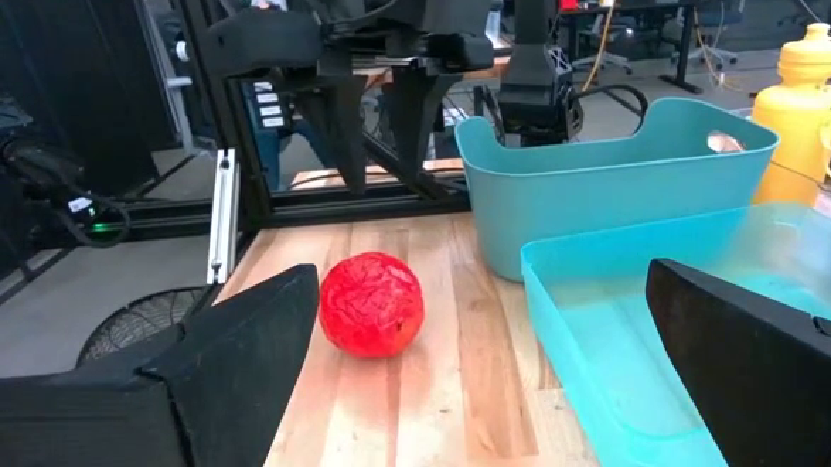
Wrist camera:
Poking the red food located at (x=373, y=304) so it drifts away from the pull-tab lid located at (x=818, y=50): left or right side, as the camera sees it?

Right

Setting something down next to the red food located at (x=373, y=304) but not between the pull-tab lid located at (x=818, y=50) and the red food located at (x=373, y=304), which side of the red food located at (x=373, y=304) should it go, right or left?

Left

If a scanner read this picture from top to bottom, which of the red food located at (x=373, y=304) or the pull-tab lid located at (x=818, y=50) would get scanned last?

The red food

